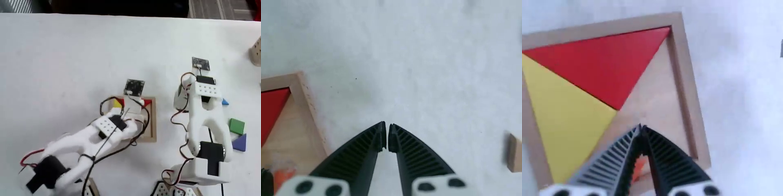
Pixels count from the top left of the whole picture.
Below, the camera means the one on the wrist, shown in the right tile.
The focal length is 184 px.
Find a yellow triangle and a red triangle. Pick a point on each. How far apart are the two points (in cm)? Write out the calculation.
Yellow triangle: at (567, 122), depth ~ 11.4 cm
Red triangle: at (604, 65), depth ~ 11.9 cm
Difference across the image ~ 4.2 cm
Depth difference = 11.9 - 11.4 = 0.5 cm
Straight-line distance = sqrt(difference across the image**2 + depth difference**2) = sqrt(4.2**2 + 0.5**2) = 4.2 cm
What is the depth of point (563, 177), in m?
0.114
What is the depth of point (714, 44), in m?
0.146
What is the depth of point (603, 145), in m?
0.125
